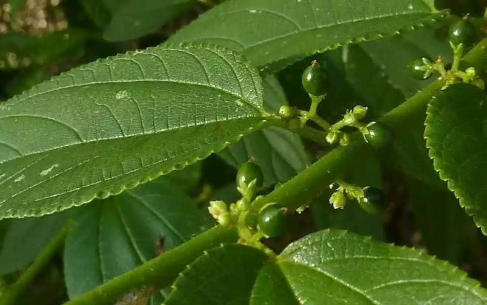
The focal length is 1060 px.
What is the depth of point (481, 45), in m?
0.127
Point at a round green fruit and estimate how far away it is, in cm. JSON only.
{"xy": [315, 79], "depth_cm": 11.4}
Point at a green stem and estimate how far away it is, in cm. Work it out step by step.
Position in the image: (158, 268)
Edge pixels: (64, 304), (236, 230)
Span in the image = sqrt((236 - 64)**2 + (304 - 230)**2) = 187 px
Actual span ~ 1.9 cm
Depth = focal length * actual span / span in the image = 1060 * 1.9 / 187 = 10.8 cm
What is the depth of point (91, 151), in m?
0.115
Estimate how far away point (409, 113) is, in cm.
11.9
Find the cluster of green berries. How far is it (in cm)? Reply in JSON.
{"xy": [455, 39], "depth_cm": 12.2}
